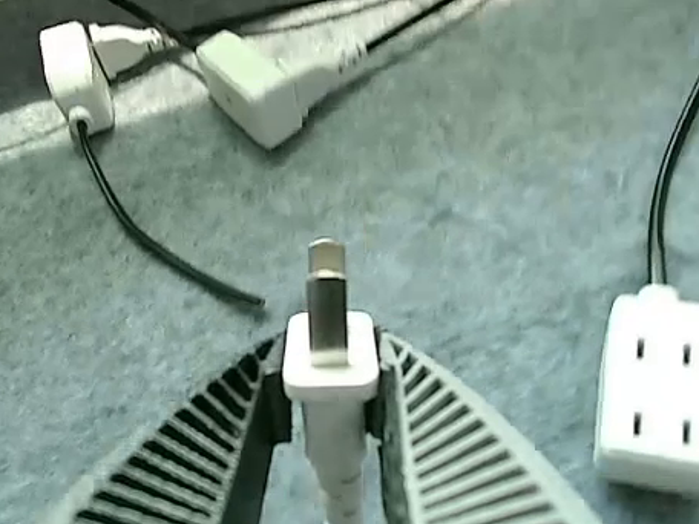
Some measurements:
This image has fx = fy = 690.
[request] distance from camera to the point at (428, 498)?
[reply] 89 mm
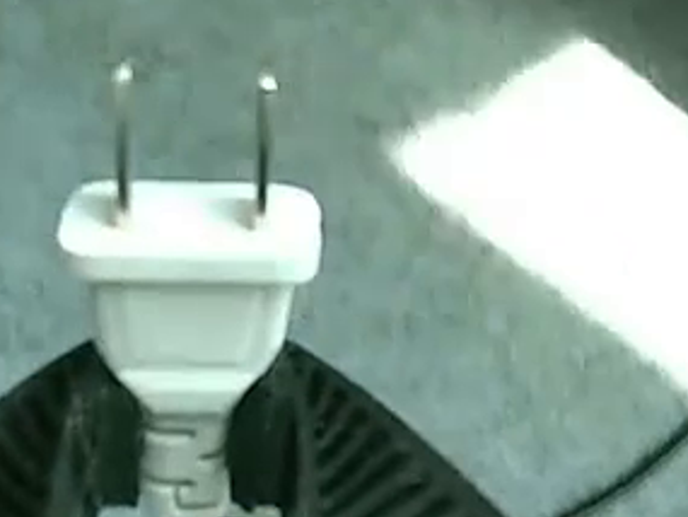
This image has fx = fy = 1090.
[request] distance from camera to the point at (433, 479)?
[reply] 105 mm
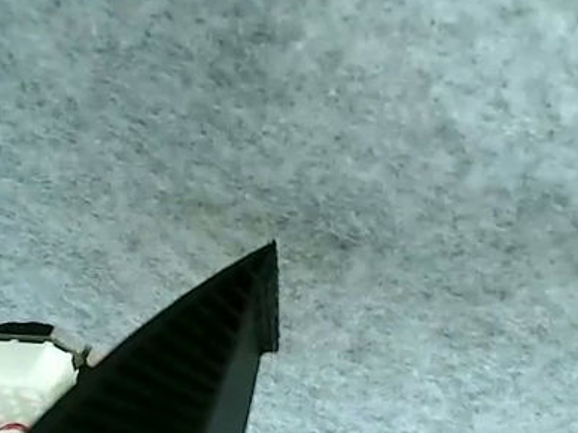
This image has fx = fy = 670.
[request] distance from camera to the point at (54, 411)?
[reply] 90 mm
